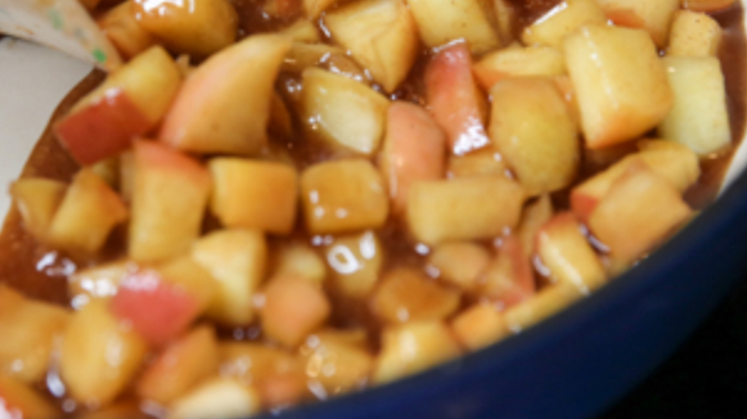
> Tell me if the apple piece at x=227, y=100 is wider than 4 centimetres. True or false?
false
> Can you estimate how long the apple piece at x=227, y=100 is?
around 2.5 centimetres
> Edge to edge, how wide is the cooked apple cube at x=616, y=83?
around 1.6 centimetres
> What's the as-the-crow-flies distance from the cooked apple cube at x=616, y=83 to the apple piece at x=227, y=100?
around 6.9 centimetres
